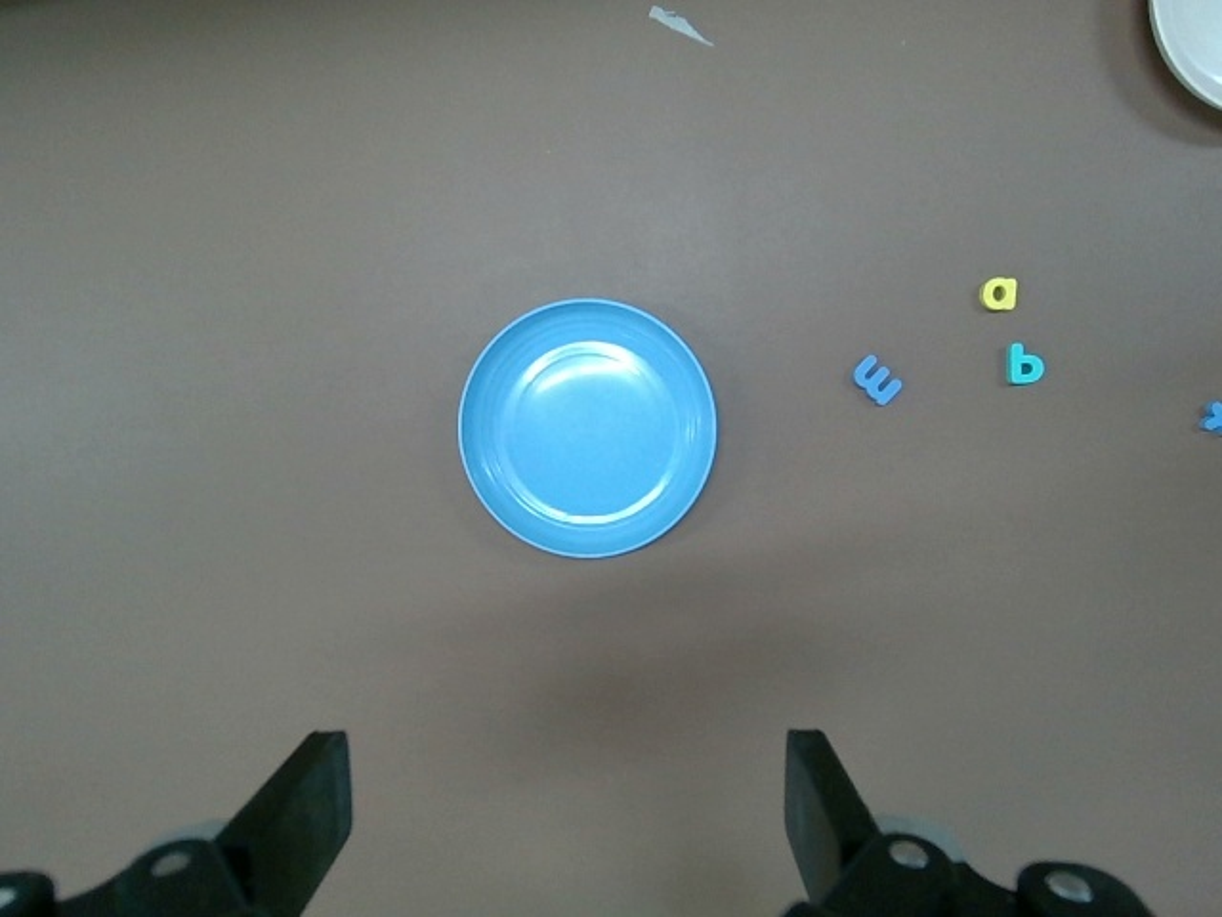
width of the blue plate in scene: 199 mm
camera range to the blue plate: 583 mm
